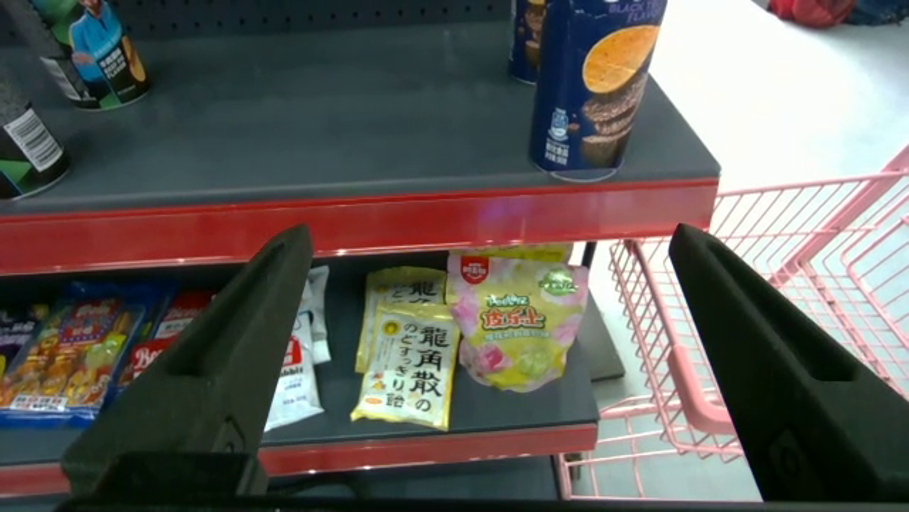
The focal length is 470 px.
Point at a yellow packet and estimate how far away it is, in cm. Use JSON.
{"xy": [405, 391], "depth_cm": 64.1}
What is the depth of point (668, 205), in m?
0.319
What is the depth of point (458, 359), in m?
0.692
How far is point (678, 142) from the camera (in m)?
0.331
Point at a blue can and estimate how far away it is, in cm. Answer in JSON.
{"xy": [601, 33], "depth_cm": 24.1}
